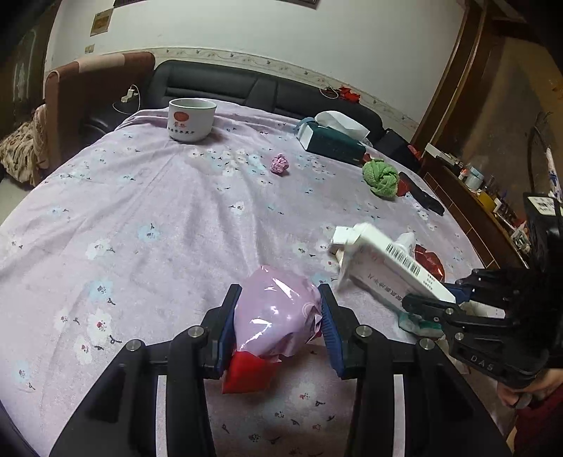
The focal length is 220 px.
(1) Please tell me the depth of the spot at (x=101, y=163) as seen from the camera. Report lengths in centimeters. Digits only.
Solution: 21.1
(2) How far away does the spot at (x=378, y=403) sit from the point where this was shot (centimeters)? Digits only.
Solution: 4.2
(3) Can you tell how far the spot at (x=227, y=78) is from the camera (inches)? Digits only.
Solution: 46.2
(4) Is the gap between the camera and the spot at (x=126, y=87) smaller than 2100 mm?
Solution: yes
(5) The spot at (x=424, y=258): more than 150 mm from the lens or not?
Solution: yes
